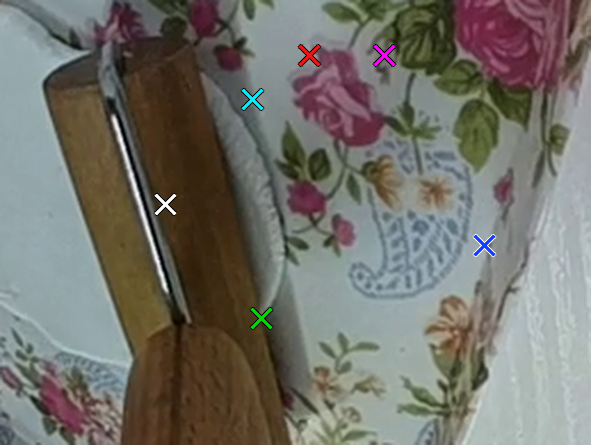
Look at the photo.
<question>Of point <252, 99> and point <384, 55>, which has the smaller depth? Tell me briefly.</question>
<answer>Point <384, 55> is closer to the camera.</answer>
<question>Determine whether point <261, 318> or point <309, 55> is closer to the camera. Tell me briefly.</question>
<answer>Point <309, 55> sits closer.</answer>
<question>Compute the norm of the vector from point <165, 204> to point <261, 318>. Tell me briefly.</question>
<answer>~3.4 cm</answer>
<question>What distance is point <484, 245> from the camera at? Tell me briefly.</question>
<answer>Approximately 12.8 cm.</answer>
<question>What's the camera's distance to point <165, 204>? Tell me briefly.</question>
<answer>The depth is 13.4 cm.</answer>
